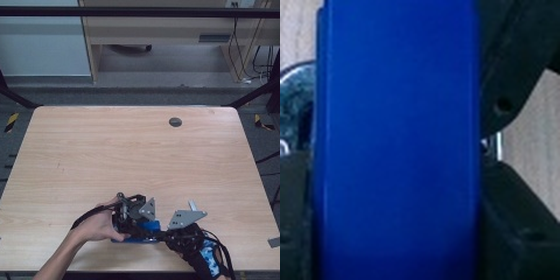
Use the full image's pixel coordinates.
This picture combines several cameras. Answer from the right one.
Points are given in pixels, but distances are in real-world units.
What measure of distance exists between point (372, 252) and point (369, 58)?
0.082 ft

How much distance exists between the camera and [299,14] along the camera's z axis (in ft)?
0.47

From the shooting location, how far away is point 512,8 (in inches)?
3.70

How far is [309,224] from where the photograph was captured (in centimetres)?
7.1

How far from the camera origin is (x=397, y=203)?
7.1cm

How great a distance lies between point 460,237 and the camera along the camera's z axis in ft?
0.24

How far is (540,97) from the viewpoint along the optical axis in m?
0.14

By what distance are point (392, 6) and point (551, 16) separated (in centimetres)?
3.0

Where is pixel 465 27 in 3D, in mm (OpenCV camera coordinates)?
(6, -15, 76)

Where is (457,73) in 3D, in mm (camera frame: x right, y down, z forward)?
(4, -8, 75)

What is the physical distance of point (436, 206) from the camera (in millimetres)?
72

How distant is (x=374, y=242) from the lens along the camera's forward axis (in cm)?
7.0

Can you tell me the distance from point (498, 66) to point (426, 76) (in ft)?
0.08

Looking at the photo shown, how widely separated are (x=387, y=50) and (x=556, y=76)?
0.264 feet
